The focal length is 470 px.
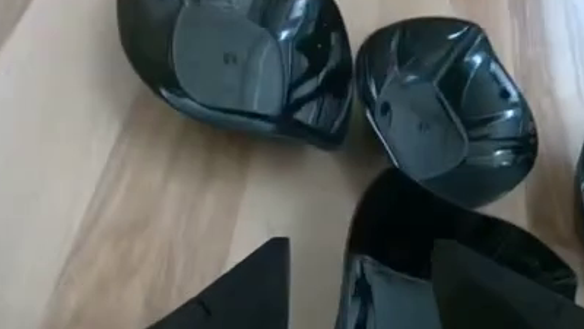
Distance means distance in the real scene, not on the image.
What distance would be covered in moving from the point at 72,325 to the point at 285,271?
0.083m

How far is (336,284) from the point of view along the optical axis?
17.0cm

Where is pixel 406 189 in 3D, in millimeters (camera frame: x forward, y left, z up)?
(159, -39, -8)

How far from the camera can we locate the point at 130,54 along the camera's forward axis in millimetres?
156

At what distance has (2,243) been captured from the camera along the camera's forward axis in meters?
0.145

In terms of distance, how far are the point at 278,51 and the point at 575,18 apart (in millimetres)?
229

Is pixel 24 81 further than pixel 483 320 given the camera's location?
Yes

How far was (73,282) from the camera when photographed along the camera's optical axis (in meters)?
0.146

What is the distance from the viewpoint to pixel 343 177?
0.192 meters

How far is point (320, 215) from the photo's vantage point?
181mm

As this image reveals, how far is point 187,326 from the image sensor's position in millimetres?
66

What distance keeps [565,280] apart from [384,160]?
0.268 feet

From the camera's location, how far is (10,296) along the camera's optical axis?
14.0 centimetres

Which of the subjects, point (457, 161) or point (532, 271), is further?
point (457, 161)

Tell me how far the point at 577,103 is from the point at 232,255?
21.5 cm

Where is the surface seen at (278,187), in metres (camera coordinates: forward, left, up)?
(0.181, 0.005, -0.009)

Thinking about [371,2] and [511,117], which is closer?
[511,117]
